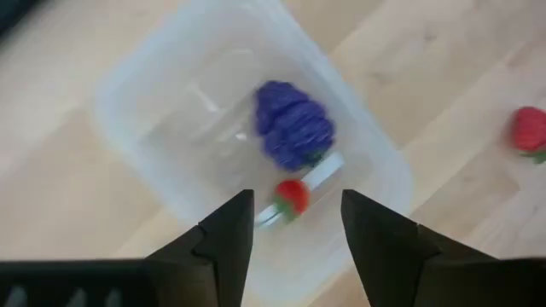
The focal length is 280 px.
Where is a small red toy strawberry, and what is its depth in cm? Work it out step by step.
Location: (530, 118)
Edges: (528, 107), (528, 156)
Span in pixels = 156 − 107 = 49 px
Actual span ≈ 3.8 cm
Depth = focal length × actual span / span in pixels = 280 × 3.8 / 49 = 21.7 cm
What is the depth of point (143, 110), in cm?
20.4
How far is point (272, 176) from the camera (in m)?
0.214
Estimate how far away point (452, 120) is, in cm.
21.6
